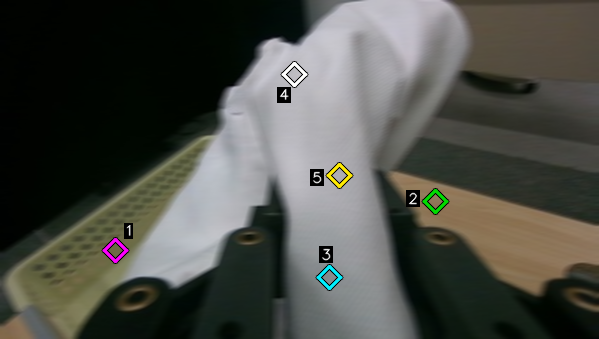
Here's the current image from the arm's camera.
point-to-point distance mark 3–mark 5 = 2.4 centimetres.
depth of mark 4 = 9.3 centimetres.
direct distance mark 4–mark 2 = 38.4 centimetres.
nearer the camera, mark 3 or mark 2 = Mark 3.
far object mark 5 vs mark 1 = Mark 1.
